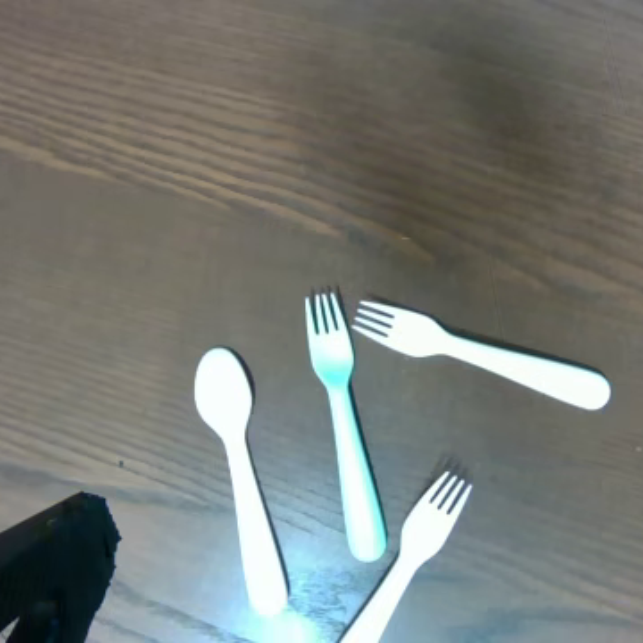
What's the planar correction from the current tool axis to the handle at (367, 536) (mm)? left: 6 millimeters, down: 192 millimeters
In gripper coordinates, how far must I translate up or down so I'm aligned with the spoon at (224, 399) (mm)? down: 126 millimeters
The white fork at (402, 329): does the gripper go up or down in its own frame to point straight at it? down
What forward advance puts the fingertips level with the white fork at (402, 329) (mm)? roughly 250 millimeters
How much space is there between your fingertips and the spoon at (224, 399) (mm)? roughly 276 millimeters
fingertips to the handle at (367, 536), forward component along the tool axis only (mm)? roughly 180 millimeters
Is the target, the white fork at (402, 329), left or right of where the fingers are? right
